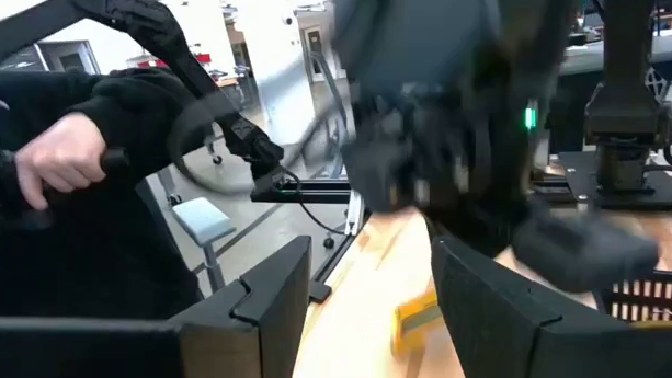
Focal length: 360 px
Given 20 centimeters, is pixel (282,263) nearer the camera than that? Yes
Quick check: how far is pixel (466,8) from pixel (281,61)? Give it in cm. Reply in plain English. A straight line from pixel (466,8) to pixel (281,61) would be 403.4 centimeters long.
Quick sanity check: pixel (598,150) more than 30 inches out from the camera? No
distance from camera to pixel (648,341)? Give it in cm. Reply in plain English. From the viewpoint of this photo, pixel (648,341) is 3.9 centimeters away.
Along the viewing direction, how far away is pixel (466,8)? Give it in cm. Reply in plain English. From the lens, pixel (466,8) is about 11.6 centimeters away.
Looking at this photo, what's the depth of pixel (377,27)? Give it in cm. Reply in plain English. Along the camera's viewing axis, pixel (377,27) is 13.2 centimeters out.
